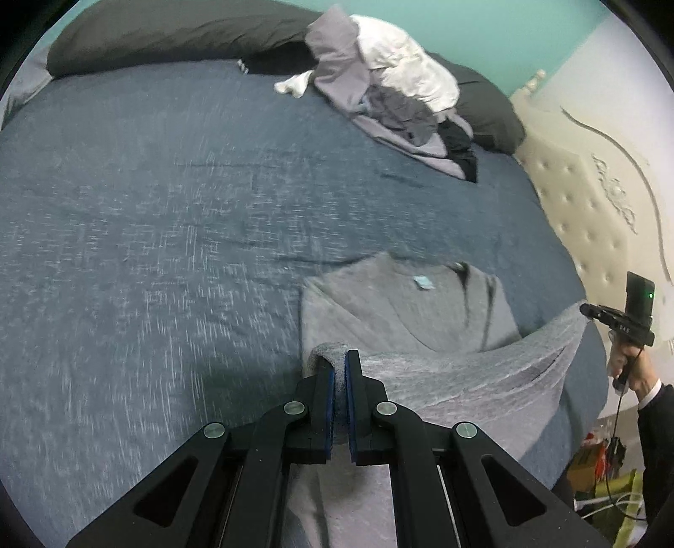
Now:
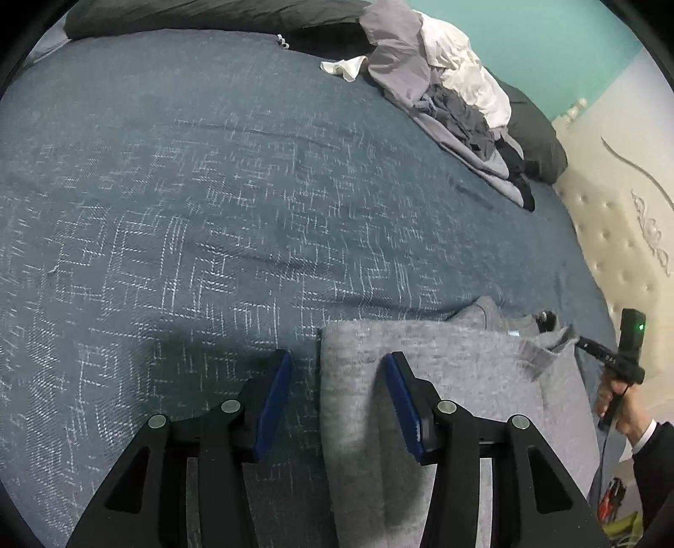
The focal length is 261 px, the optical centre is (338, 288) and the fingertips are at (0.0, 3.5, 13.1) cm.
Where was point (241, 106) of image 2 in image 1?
[215, 143]
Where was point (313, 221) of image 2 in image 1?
[262, 219]
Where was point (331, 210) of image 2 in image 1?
[274, 209]
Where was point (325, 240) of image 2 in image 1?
[268, 228]
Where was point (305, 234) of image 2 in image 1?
[257, 227]
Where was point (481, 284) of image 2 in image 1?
[384, 244]
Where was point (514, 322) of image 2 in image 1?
[421, 270]
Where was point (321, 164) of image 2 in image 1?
[268, 181]
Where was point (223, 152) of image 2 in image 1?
[208, 184]
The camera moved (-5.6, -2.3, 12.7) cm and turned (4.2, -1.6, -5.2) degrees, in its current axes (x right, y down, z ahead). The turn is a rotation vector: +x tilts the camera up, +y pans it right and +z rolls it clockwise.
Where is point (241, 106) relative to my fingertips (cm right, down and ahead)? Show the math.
Same point in image 1: (215, 143)
Lens distortion: noticeable, but triangulation still works here
Corrected for the turn = (215, 143) rotated by (-4.2, 1.6, 5.2) degrees = (240, 159)
Parallax in y = 159 - 106 = 53 px
Pixels from centre = 159 - 288 = -129 px
Depth = (focal length × move down - pixels from centre × move ahead) / parallax = (261 × (-2.3) - (-129) × 12.7) / 53 = (-600.3 - (-1638.3)) / 53 = 1038 / 53 = 19.6 cm
Right of the camera ≈ -9.5 cm
Down from the camera ≈ -17.8 cm
From the fingertips = (right, down, depth) - fingertips = (-9.5, -17.8, 19.6) - (0.0, 3.5, 13.1) = (-9.5, -21.3, 6.5) cm
Would the fingertips close on that exact spot? no
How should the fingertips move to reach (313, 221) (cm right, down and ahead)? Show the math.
Same point in image 1: (262, 219)
Lens distortion: too large to triangulate
Depth ≈ 16.2 cm
Right of the camera = (x - centre x) × depth / focal length = (313 - 338) × 16.2 / 261 = -1.6 cm
Down from the camera = (y - centre y) × depth / focal length = (221 - 288) × 16.2 / 261 = -4.2 cm
From the fingertips = (right, down, depth) - fingertips = (-1.6, -4.2, 16.2) - (0.0, 3.5, 13.1) = (-1.6, -7.7, 3.1) cm
Would the fingertips close on that exact spot? no
